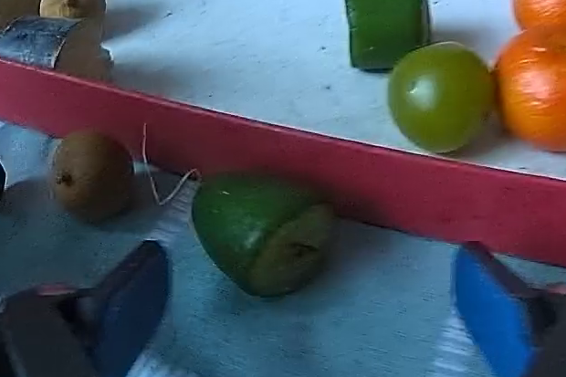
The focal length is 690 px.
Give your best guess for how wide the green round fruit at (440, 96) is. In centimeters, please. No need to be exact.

Approx. 3 centimeters.

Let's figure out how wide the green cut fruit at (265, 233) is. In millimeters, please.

Approx. 36 millimeters.

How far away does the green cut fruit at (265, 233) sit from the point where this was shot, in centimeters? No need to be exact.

Approx. 16 centimeters.

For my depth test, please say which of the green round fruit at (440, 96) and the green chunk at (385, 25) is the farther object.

The green chunk.

